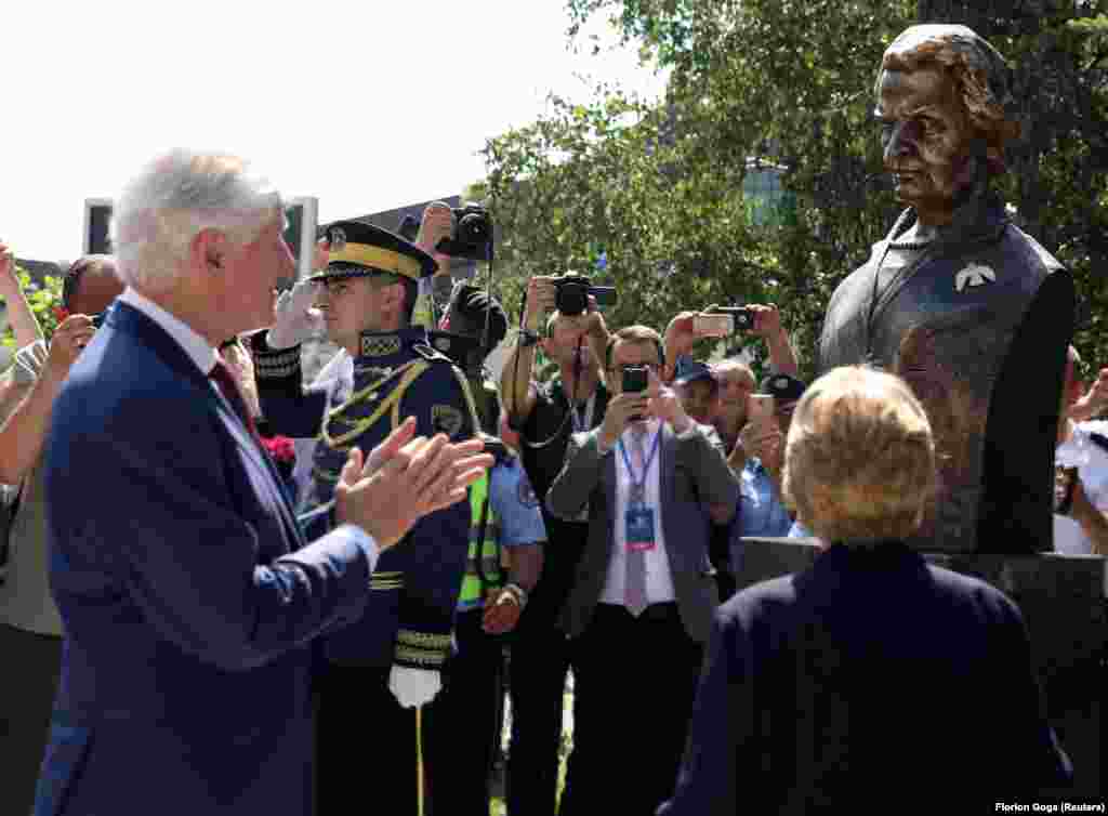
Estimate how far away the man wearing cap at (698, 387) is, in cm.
686.7
